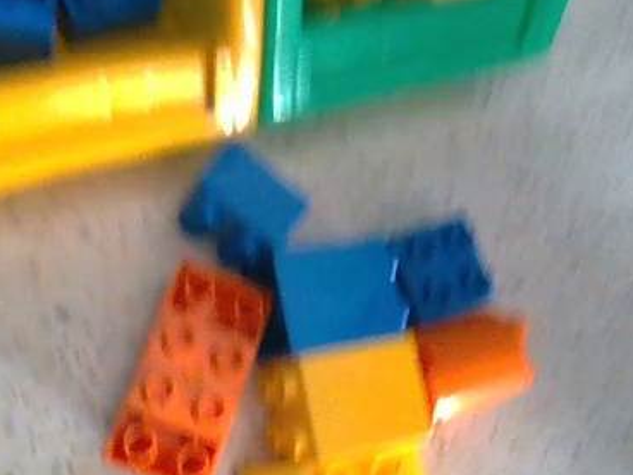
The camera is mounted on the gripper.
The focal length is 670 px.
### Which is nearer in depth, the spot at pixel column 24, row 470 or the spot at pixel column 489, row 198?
spot at pixel column 24, row 470

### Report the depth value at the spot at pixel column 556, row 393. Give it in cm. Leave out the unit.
26.5

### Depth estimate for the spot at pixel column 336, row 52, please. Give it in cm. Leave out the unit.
21.0

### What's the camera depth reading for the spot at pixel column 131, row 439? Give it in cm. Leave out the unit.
18.0

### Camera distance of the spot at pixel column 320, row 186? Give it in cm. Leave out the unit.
24.6

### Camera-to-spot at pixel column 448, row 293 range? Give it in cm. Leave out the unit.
23.0

